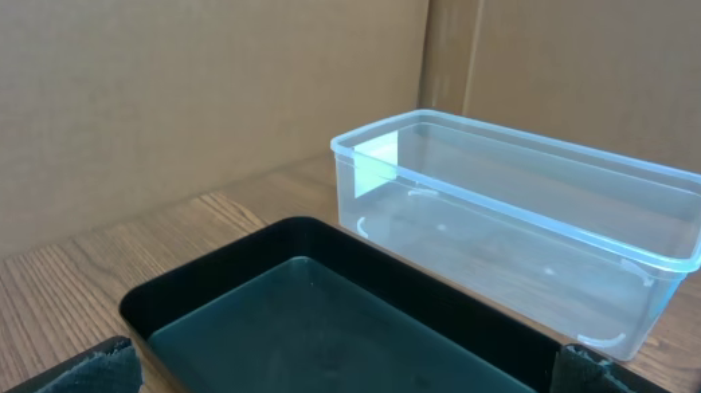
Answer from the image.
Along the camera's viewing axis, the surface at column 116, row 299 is 375 mm out.
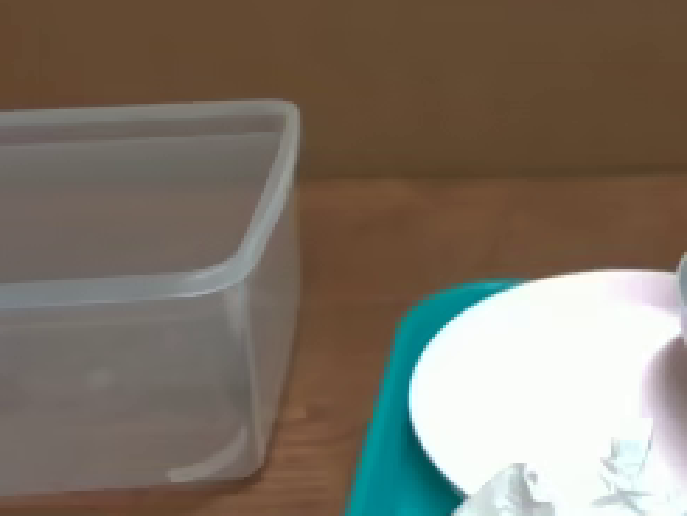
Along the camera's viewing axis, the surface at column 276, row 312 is 391 mm out.
